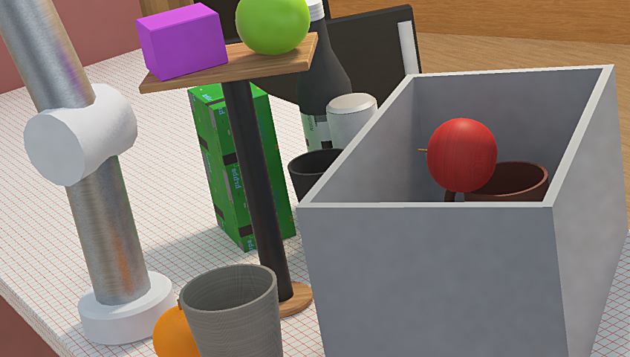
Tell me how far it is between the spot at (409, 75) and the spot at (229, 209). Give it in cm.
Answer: about 25 cm
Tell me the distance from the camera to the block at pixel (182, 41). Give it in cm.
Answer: about 103 cm
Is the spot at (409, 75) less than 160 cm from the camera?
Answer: yes
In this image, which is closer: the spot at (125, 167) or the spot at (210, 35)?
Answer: the spot at (210, 35)
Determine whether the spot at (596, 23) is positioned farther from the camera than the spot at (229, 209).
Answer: yes
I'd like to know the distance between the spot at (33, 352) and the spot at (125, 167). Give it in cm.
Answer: about 71 cm
